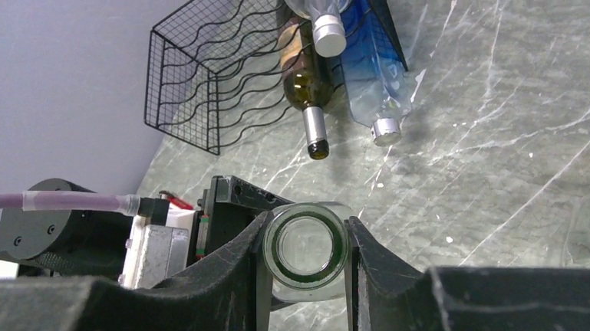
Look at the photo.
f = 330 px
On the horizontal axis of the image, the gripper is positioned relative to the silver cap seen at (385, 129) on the left.
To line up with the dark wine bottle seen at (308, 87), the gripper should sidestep left.
